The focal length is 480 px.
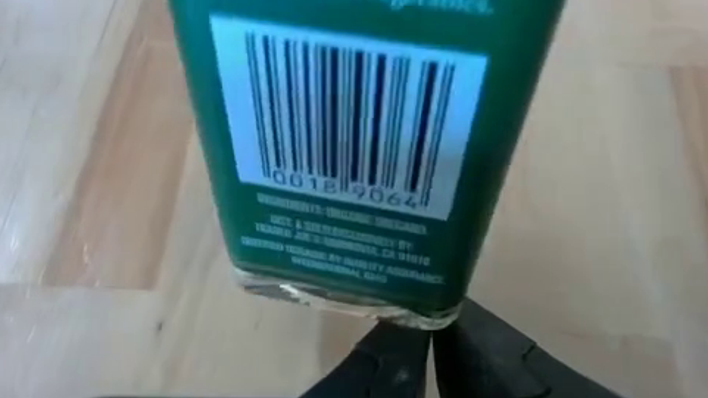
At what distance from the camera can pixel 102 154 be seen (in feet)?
0.486

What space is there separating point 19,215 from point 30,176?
0.013 m

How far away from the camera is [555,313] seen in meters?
0.120

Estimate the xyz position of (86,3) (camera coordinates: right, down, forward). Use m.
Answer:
(-0.097, -0.070, 0.179)

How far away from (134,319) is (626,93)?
16.2 centimetres

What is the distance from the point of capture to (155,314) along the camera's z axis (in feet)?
0.405

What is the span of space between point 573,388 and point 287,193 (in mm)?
44

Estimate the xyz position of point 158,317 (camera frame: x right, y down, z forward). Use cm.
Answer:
(-5.0, 3.0, 12.3)

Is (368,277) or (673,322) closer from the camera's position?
(368,277)

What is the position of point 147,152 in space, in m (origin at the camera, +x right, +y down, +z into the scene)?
(-0.062, -0.014, 0.147)

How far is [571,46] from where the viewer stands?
163mm

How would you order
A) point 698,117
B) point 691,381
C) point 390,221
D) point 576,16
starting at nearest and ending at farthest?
1. point 390,221
2. point 691,381
3. point 698,117
4. point 576,16

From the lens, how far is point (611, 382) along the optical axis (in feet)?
0.364

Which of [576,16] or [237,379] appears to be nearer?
[237,379]

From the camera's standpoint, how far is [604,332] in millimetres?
117

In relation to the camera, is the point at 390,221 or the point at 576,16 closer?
the point at 390,221

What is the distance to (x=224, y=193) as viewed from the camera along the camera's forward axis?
66 millimetres

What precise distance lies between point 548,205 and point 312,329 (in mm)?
74

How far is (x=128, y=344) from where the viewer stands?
0.394 feet

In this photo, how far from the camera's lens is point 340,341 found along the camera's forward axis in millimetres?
118

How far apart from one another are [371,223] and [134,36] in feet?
0.482

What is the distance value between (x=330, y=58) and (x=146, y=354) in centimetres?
10.0

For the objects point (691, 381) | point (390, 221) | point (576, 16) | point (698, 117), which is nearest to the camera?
point (390, 221)
